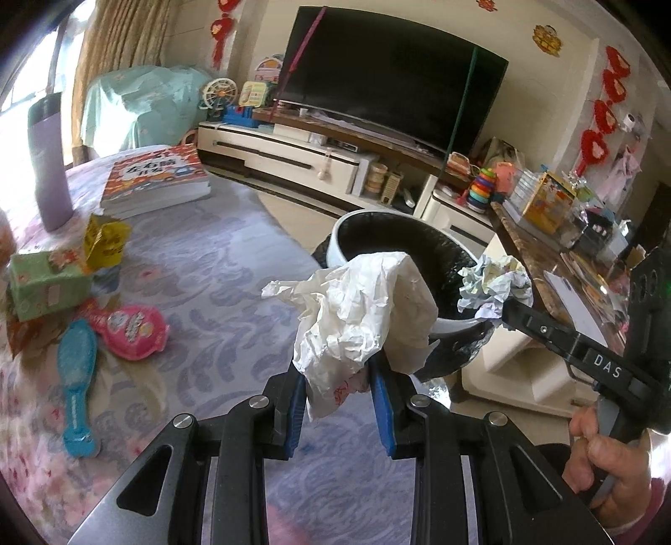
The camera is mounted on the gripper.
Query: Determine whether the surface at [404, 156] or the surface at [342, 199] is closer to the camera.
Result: surface at [404, 156]
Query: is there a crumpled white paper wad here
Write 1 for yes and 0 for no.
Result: 1
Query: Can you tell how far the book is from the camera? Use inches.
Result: 10.3
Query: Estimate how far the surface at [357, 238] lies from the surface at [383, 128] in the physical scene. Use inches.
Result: 47.8
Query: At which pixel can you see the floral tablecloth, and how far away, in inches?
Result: [218, 268], 8.6 inches
